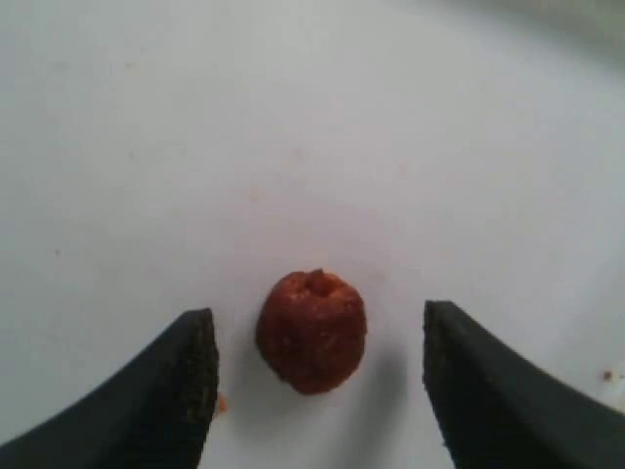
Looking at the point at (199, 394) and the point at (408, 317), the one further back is the point at (408, 317).
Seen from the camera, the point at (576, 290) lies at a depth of 0.14 m.
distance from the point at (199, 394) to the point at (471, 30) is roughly 0.10 m
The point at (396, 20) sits 0.11 m from the camera.
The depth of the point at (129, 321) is 0.13 m.
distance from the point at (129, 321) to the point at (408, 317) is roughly 0.08 m
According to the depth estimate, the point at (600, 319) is 0.14 m from the camera.
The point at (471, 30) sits 0.12 m from the camera.
